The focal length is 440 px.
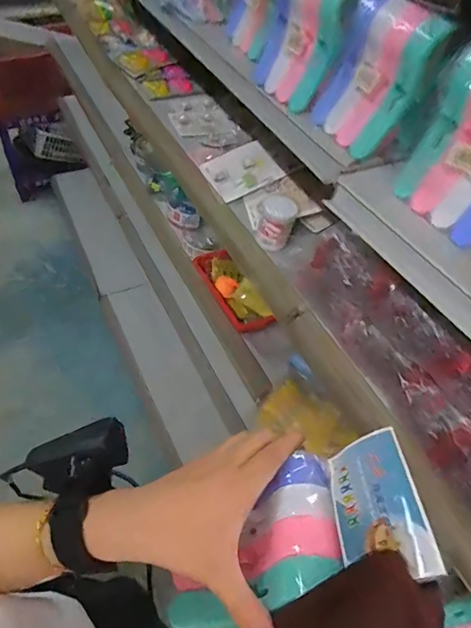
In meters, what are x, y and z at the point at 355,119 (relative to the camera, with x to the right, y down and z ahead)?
(0.122, -0.202, 0.473)

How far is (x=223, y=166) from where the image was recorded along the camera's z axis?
2.686 ft

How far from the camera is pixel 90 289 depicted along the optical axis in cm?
180.6

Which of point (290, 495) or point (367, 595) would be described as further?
point (290, 495)

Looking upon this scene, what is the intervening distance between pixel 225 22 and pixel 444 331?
56.7 cm

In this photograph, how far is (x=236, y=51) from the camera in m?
0.670

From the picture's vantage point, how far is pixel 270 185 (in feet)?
2.668

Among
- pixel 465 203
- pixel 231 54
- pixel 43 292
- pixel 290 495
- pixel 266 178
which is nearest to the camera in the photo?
pixel 290 495

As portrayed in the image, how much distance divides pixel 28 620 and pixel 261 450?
0.196 m

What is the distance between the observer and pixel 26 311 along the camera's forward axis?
1772 mm

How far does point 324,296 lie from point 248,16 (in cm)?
41.1

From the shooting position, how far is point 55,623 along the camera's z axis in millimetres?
303

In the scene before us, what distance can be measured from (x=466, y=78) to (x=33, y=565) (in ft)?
1.604

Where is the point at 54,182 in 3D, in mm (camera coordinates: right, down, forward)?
(-948, -682, 2198)

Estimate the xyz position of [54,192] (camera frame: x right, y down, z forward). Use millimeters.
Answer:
(-961, -638, 2233)

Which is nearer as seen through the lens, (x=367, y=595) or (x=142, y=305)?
(x=367, y=595)

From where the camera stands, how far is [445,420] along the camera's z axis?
48.3 cm

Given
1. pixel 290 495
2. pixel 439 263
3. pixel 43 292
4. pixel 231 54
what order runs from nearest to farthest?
pixel 290 495 < pixel 439 263 < pixel 231 54 < pixel 43 292

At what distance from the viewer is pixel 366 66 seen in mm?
453

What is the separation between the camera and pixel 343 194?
0.472m

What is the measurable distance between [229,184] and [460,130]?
47.0 cm

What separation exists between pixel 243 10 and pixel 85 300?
4.595 feet

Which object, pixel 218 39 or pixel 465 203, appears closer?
pixel 465 203
